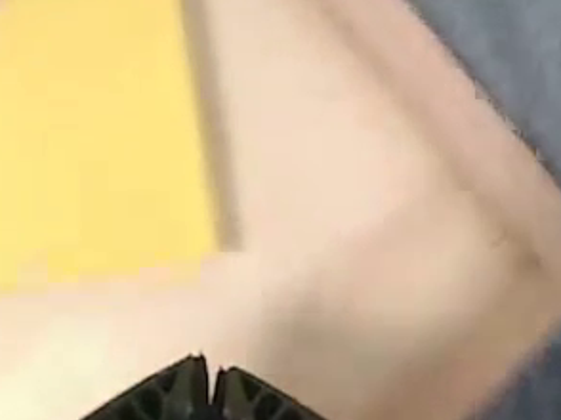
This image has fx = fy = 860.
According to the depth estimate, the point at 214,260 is 15.2 centimeters from the camera.
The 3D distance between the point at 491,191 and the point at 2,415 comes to 9.3 centimeters.
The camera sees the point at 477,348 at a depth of 15.2 centimeters.
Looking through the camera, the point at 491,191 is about 15.1 centimeters away.
